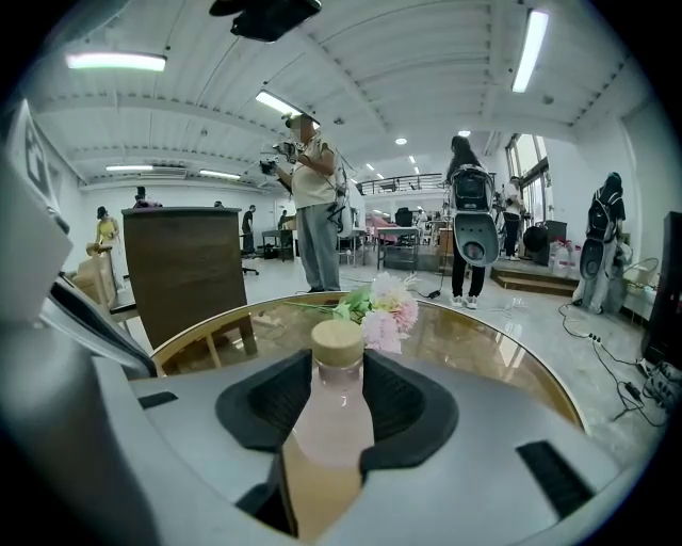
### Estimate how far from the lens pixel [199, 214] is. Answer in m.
0.464 m

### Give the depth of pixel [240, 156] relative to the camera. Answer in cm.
305.8 cm

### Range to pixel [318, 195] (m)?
1.076 m

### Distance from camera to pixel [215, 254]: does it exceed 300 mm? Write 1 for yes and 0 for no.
1

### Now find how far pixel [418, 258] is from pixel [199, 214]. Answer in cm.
287.1 cm

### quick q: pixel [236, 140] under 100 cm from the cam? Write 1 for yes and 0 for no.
0

